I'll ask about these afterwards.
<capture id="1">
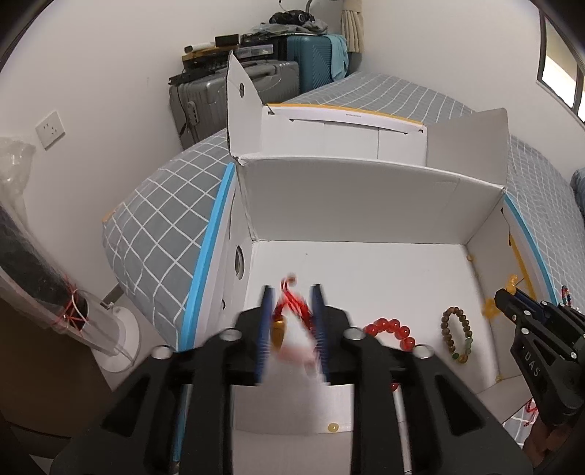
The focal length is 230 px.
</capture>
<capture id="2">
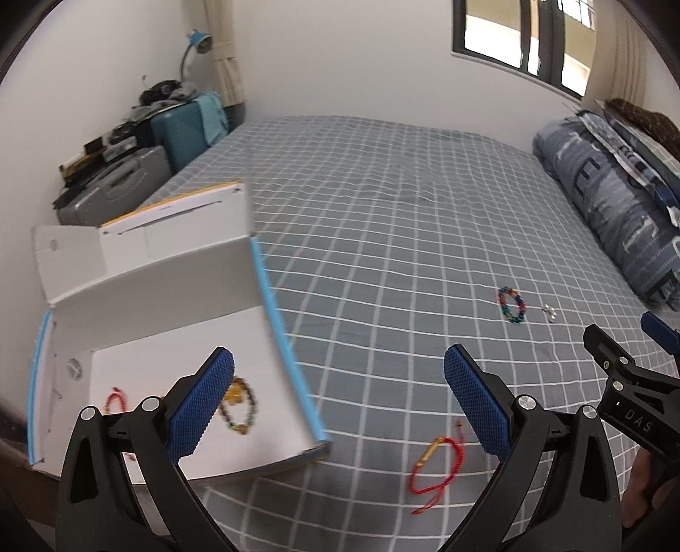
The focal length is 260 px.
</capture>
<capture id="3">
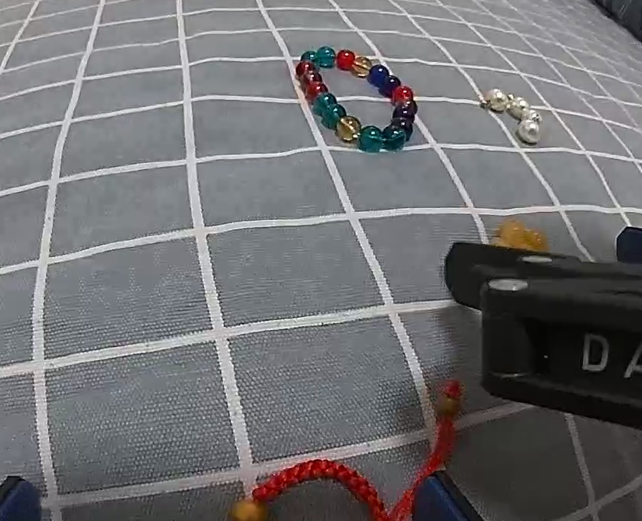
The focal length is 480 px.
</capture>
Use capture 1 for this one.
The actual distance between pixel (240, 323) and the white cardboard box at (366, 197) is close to 18.5 centimetres.
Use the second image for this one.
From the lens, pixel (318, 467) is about 21.5 centimetres away.
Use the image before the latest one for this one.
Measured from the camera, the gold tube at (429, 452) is 21.7 centimetres away.
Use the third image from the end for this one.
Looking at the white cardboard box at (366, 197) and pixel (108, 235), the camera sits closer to the white cardboard box at (366, 197).
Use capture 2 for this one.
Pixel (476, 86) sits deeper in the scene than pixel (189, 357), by 47.6 centimetres.
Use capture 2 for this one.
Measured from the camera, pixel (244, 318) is 34.4 centimetres away.
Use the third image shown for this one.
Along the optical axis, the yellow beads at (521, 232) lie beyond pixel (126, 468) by 7.0 centimetres.
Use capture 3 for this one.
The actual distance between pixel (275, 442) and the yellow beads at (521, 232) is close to 11.8 centimetres.
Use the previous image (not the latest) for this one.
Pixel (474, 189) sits 68.3 centimetres from the camera.
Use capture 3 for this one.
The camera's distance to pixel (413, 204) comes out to 17.0 centimetres.
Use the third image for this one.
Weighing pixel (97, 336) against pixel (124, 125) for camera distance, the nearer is pixel (97, 336).
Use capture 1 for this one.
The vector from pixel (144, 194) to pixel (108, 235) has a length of 11.2 centimetres.
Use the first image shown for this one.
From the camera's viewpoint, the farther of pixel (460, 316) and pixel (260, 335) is pixel (460, 316).
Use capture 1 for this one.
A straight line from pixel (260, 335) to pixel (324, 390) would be 15.2 centimetres long.
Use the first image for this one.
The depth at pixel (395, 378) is 6.2 centimetres.
